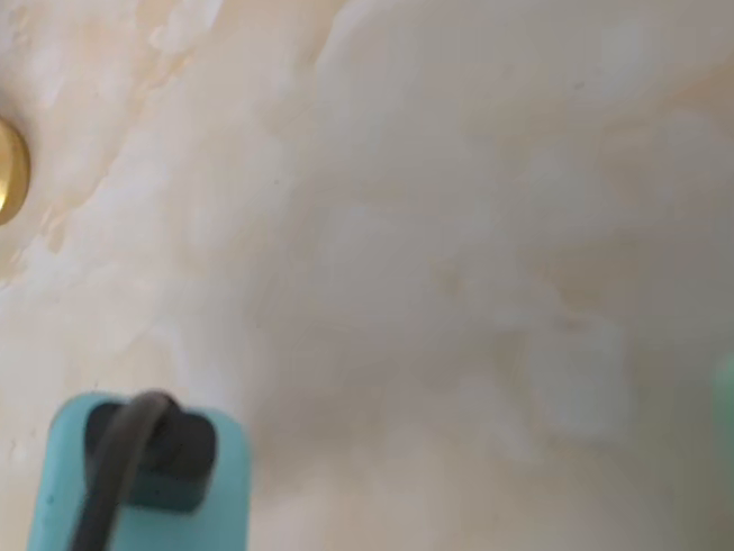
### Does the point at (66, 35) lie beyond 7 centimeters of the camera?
yes

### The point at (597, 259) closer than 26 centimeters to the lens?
yes

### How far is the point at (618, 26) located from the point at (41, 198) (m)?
0.120

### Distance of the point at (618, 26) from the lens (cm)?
12.7

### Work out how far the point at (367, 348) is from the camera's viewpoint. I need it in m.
0.140

